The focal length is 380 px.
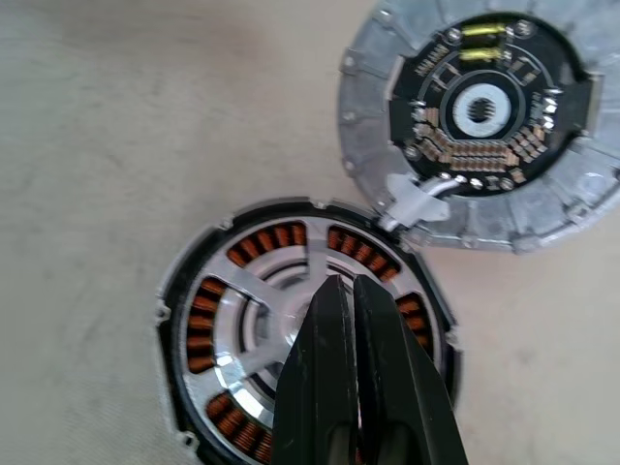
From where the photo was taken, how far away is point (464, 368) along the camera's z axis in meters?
0.14

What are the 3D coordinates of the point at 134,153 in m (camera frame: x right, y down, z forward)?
(-0.070, -0.033, 0.154)

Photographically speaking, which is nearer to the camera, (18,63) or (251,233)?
(251,233)

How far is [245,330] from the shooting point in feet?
0.34

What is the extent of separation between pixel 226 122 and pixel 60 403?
0.406 feet

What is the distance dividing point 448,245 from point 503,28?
0.06 metres

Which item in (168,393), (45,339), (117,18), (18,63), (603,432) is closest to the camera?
(168,393)

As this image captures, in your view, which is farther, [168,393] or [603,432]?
[603,432]

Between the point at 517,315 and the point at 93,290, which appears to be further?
the point at 517,315

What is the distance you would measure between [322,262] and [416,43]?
7.0cm

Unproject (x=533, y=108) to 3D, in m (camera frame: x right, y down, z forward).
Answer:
(0.063, -0.035, 0.106)

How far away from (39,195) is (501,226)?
0.16 m

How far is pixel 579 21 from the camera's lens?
9.4cm

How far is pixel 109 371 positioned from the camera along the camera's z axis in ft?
0.37

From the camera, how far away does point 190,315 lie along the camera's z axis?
105 millimetres

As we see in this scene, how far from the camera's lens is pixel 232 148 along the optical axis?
166 millimetres

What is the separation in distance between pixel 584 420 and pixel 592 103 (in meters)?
0.11

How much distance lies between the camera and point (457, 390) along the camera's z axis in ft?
0.33

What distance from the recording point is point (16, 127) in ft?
0.49

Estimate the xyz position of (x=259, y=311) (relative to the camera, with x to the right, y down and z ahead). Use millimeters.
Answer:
(-13, 22, 108)

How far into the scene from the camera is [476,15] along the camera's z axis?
10.3 centimetres

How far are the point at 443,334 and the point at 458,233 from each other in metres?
0.03

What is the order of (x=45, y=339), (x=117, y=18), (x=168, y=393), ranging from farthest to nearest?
1. (x=117, y=18)
2. (x=45, y=339)
3. (x=168, y=393)
